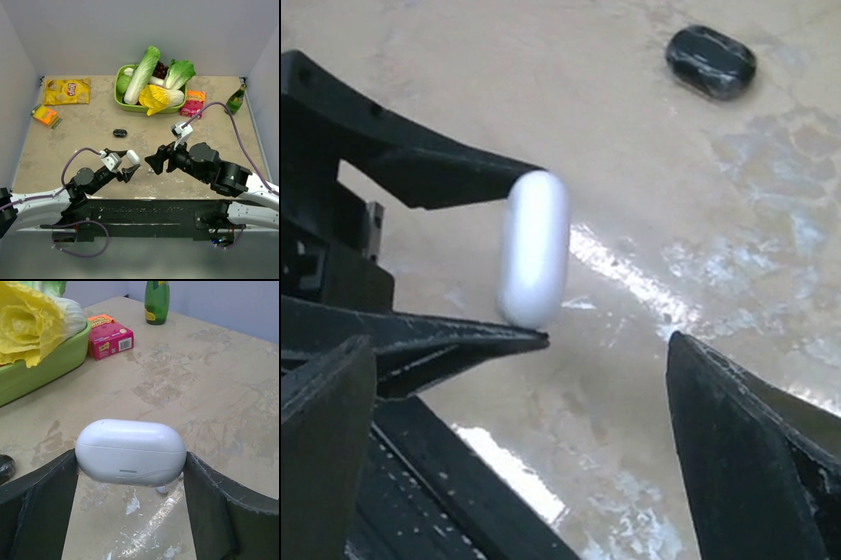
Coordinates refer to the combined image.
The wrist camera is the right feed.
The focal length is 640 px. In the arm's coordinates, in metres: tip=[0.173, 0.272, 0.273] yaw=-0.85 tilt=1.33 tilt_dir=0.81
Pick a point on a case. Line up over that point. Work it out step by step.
Case: pixel (533, 249)
Going straight down, the gripper lands at: (677, 477)
Gap right in the image ~ -0.023 m
Gap up in the image ~ 0.066 m
Image right, in the arm's axes = (cos(yaw), sin(yaw)) = (cos(-0.85), sin(-0.85)) = (0.660, -0.751)
Image up, in the arm's axes = (-sin(yaw), cos(yaw)) = (0.751, 0.660)
Move = gap right * image right + gap up * image up = -0.023 * (0.660, -0.751) + 0.066 * (0.751, 0.660) = (0.034, 0.061) m
New position = tip + move = (0.173, 0.272) + (0.034, 0.061) = (0.207, 0.333) m
Distance to move = sqrt(0.034**2 + 0.061**2) = 0.070 m
Lined up before the move (within 0.02 m)? 0.070 >= 0.02, so no
